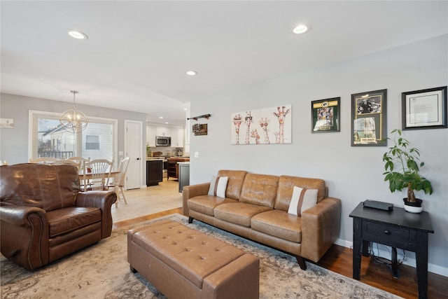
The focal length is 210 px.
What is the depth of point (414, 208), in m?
2.018
